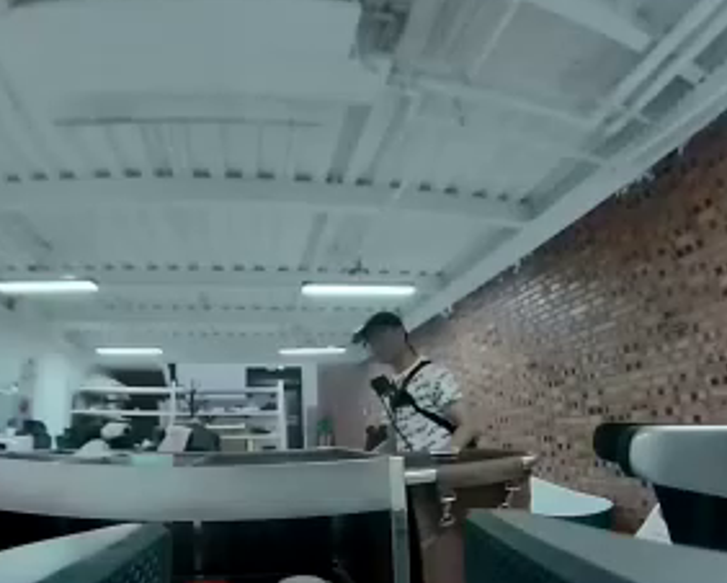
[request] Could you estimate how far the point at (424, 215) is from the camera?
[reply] 354.0 centimeters
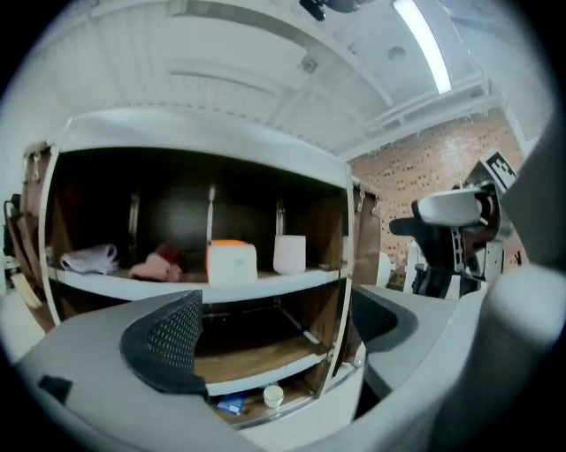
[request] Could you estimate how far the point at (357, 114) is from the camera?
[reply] 154.0 centimeters
